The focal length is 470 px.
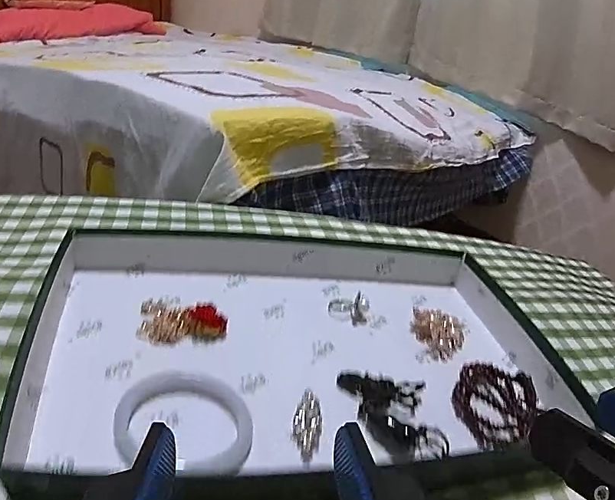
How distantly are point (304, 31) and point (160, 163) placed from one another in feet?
5.53

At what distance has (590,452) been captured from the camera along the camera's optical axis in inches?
4.53

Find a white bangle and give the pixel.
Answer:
(183, 423)

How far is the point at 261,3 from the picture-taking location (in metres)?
2.20

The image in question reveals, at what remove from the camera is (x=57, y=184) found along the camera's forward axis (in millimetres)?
755

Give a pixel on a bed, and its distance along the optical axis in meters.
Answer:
(179, 109), 0.549 meters

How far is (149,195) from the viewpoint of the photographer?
596 mm

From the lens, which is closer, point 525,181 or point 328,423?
point 328,423

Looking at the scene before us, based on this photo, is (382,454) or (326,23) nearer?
(382,454)

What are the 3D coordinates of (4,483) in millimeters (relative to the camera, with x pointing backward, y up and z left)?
(-143, -90, 119)

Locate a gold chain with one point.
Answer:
(440,331)

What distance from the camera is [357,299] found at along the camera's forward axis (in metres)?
0.36

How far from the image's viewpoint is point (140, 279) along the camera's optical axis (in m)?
0.33

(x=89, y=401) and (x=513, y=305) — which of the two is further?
(x=513, y=305)

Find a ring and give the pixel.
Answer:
[350,310]

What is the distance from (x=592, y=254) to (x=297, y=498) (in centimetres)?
175.8

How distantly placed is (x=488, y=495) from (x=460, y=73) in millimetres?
1709

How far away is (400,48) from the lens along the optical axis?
179.2 cm

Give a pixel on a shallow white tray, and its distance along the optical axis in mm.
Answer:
(41, 362), 225 mm

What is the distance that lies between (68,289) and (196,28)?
259.7cm

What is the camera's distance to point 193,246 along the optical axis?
344mm

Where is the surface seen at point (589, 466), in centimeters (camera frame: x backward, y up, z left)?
(-10.9, -5.8, -8.4)
